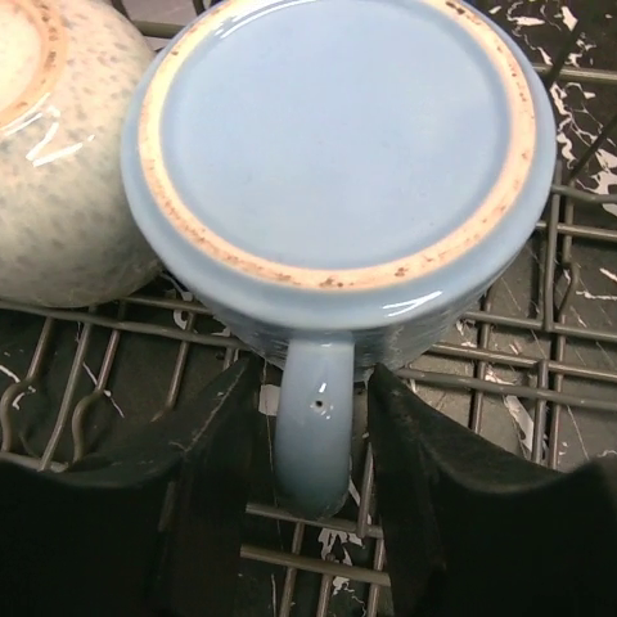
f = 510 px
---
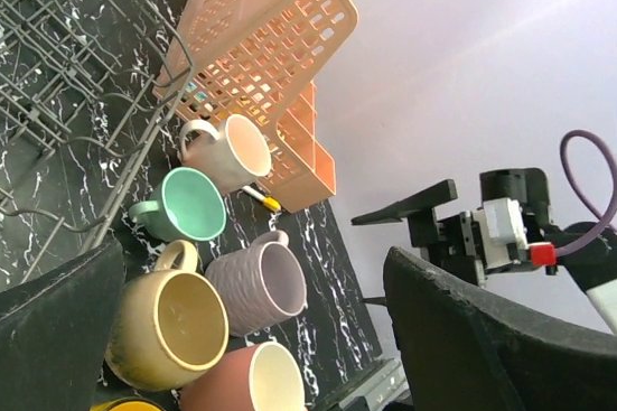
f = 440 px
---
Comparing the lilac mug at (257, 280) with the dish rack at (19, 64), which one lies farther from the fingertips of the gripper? dish rack
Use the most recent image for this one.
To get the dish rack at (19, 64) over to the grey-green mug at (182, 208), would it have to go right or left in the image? right
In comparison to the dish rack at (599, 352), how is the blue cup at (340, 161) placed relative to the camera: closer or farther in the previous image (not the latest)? closer
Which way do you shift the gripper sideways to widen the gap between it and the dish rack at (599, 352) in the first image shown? left
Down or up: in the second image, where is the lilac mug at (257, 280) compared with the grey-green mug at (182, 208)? down
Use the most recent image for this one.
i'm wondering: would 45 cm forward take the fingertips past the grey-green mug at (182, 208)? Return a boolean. true
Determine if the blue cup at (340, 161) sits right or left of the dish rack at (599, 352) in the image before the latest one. left
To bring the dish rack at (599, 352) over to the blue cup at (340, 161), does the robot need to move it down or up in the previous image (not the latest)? up
